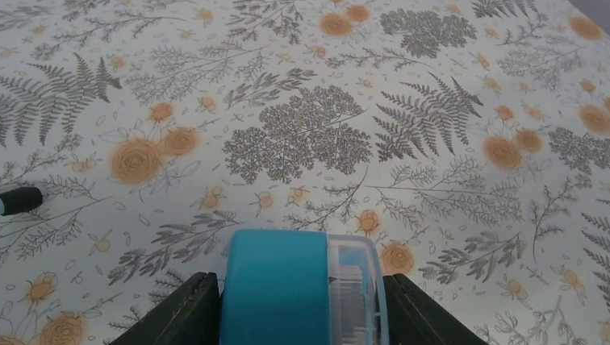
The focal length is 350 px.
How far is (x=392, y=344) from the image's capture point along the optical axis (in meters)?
0.09

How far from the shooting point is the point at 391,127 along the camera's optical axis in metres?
0.36

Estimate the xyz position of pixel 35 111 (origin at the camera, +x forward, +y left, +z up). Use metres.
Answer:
(0.312, 0.250, 0.056)

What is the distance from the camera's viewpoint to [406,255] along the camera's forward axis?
30.2 cm

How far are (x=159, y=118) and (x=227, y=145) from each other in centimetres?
7.2

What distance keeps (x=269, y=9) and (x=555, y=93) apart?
36.1 centimetres

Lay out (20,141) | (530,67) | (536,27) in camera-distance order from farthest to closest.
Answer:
(536,27) → (530,67) → (20,141)

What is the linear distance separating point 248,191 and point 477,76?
0.31 metres

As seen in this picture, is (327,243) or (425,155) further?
(425,155)

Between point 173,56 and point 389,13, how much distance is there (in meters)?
0.28

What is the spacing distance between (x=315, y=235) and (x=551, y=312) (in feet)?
1.01

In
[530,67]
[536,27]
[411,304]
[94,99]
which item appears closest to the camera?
[411,304]

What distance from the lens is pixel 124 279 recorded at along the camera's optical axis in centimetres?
26.0

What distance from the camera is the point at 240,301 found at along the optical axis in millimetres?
80

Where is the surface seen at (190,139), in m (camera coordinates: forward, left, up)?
(0.323, 0.108, 0.031)

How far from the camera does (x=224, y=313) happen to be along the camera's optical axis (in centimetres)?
8.0

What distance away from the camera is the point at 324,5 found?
440 millimetres

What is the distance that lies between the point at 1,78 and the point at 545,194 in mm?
545

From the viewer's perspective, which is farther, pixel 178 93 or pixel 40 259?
pixel 178 93

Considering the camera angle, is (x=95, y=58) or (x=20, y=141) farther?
(x=95, y=58)

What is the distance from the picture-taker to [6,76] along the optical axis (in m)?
0.32

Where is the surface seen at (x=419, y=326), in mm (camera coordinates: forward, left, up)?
(67, -21, -29)

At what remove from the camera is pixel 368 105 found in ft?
1.22
